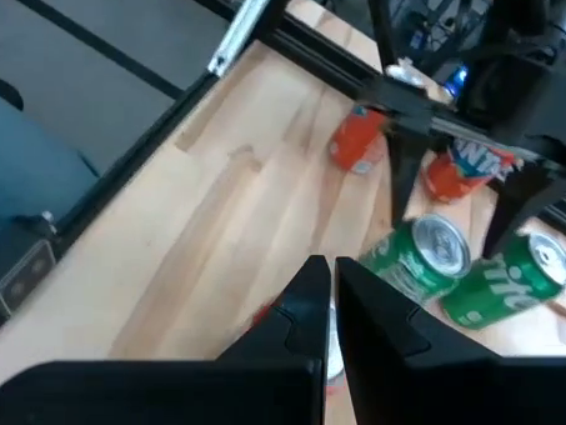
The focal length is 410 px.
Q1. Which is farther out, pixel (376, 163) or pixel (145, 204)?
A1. pixel (376, 163)

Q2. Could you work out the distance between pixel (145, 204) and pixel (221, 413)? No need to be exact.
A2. 35 centimeters

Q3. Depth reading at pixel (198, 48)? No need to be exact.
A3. 182 centimeters

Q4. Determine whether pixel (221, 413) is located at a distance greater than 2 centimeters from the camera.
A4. yes

